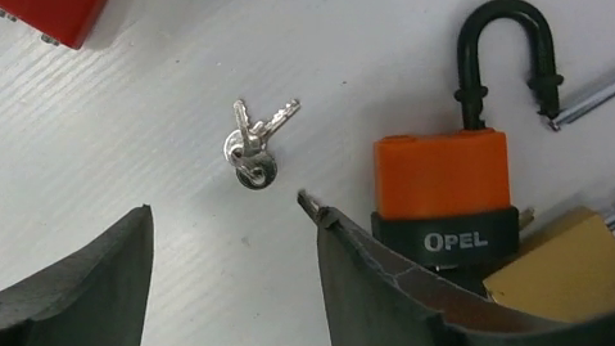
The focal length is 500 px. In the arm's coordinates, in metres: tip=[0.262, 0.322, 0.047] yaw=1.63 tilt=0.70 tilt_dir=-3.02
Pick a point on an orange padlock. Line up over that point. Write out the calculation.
Orange padlock: pixel (443, 178)
Going straight down, the gripper lands at: (240, 187)
Gap right in the image ≈ 0.066 m
Gap up in the image ≈ 0.009 m
Image right, in the arm's axes = (cos(yaw), sin(yaw)) = (cos(1.63), sin(1.63)) = (-0.059, 0.998)
Image up, in the arm's axes = (-sin(yaw), cos(yaw)) = (-0.998, -0.059)
Move = gap right · image right + gap up · image up = 0.066 · (-0.059, 0.998) + 0.009 · (-0.998, -0.059) = (-0.013, 0.065) m
Target = tip + move = (0.262, 0.322) + (-0.013, 0.065) = (0.249, 0.387) m
Length of the move = √((-0.013)² + 0.065²) = 0.066 m
Lined up before the move (within 0.02 m)? 0.066 ≥ 0.02, so no
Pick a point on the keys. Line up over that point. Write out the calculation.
Keys: pixel (253, 149)
Going straight down, the gripper lands at: (240, 187)
Gap right in the image ≈ 0.005 m
Gap up in the image ≈ 0.014 m
Image right, in the arm's axes = (cos(yaw), sin(yaw)) = (cos(1.63), sin(1.63)) = (-0.059, 0.998)
Image up, in the arm's axes = (-sin(yaw), cos(yaw)) = (-0.998, -0.059)
Move = gap right · image right + gap up · image up = 0.005 · (-0.059, 0.998) + 0.014 · (-0.998, -0.059) = (-0.014, 0.004) m
Target = tip + move = (0.262, 0.322) + (-0.014, 0.004) = (0.248, 0.326) m
Length of the move = √((-0.014)² + 0.004²) = 0.015 m
Lined up before the move (within 0.02 m)? 0.015 < 0.02, so yes
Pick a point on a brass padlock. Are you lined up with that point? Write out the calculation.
Brass padlock: pixel (569, 275)
Going straight down, the gripper lands at: (240, 187)
Gap right in the image ≈ 0.114 m
Gap up in the image ≈ -0.026 m
Image right, in the arm's axes = (cos(yaw), sin(yaw)) = (cos(1.63), sin(1.63)) = (-0.059, 0.998)
Image up, in the arm's axes = (-sin(yaw), cos(yaw)) = (-0.998, -0.059)
Move = gap right · image right + gap up · image up = 0.114 · (-0.059, 0.998) + (-0.026) · (-0.998, -0.059) = (0.019, 0.115) m
Target = tip + move = (0.262, 0.322) + (0.019, 0.115) = (0.281, 0.437) m
Length of the move = √(0.019² + 0.115²) = 0.117 m
Lined up (within 0.02 m)? 0.117 ≥ 0.02, so no
